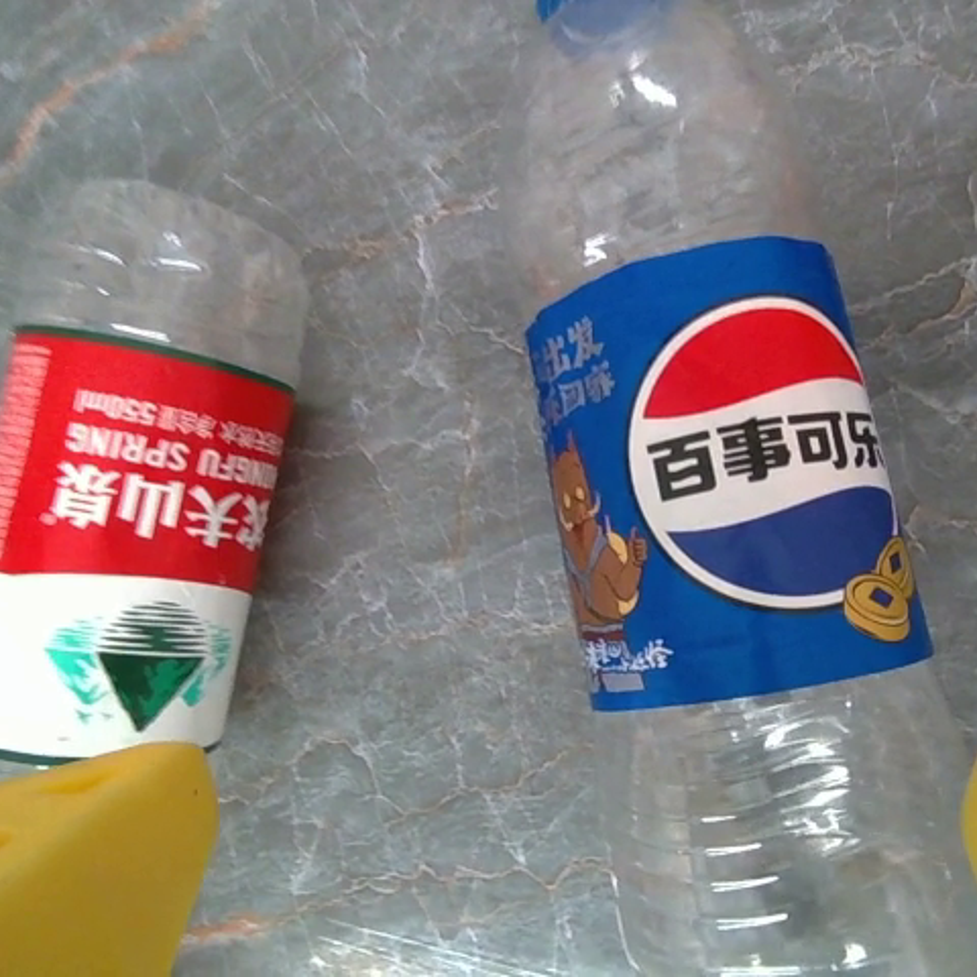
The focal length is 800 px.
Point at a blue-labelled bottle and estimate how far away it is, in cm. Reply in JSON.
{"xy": [762, 469], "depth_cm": 13.0}
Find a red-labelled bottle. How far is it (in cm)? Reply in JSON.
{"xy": [121, 530], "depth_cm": 16.9}
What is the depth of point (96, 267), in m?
0.177
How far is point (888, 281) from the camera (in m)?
0.181
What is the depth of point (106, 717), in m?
0.167
